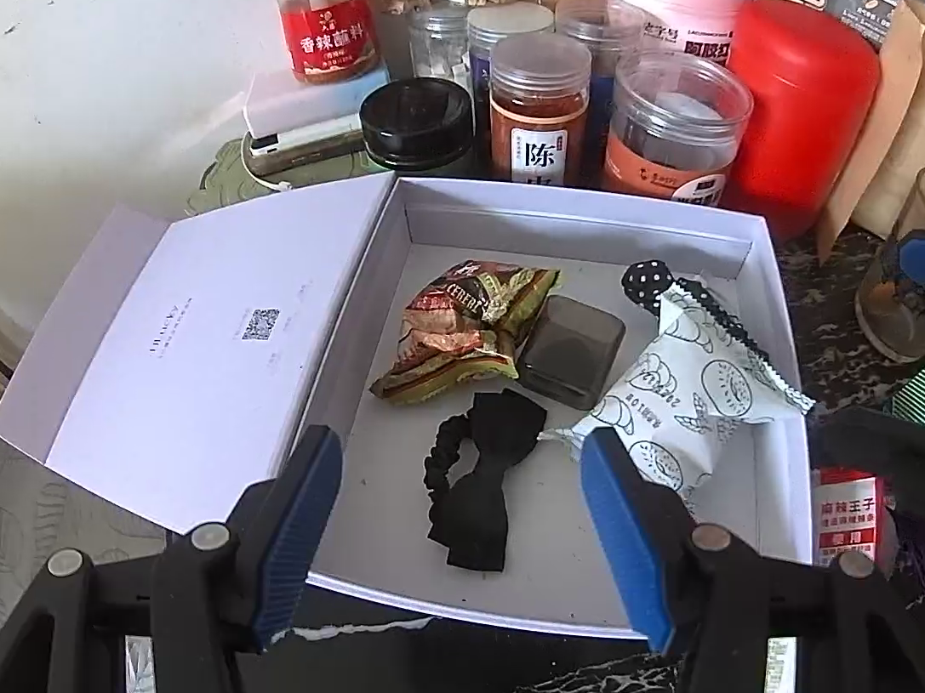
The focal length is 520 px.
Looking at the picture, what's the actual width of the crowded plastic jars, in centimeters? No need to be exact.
6 cm.
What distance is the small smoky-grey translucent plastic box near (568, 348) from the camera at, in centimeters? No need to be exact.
25 cm.
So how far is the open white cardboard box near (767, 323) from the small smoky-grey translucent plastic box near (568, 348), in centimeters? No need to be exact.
12 cm.
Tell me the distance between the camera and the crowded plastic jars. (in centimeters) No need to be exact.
29 cm.
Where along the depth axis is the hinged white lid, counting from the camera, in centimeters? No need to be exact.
26 cm.
